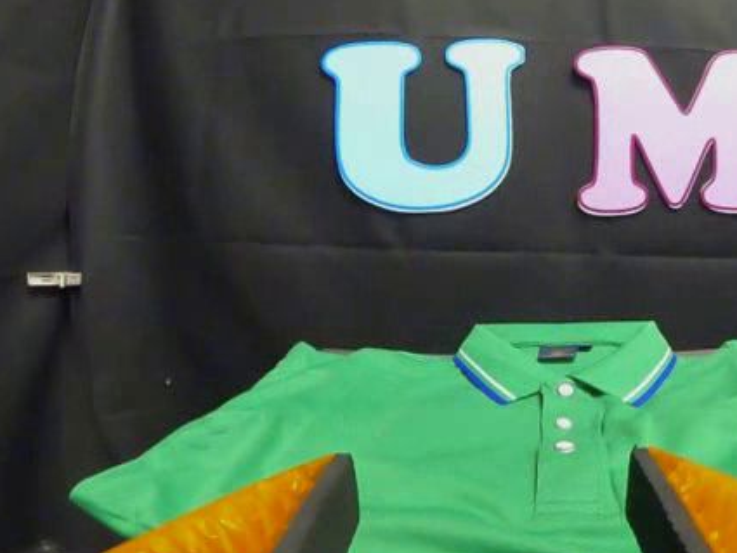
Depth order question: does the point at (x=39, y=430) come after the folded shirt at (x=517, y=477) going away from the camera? yes
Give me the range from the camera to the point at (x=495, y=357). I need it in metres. about 0.410 metres
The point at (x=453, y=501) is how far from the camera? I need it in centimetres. about 24.1 centimetres
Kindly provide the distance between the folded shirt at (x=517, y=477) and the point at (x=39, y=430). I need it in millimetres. about 1030 millimetres
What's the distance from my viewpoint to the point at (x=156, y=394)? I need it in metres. about 1.077 metres
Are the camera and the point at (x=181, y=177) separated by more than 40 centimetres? yes
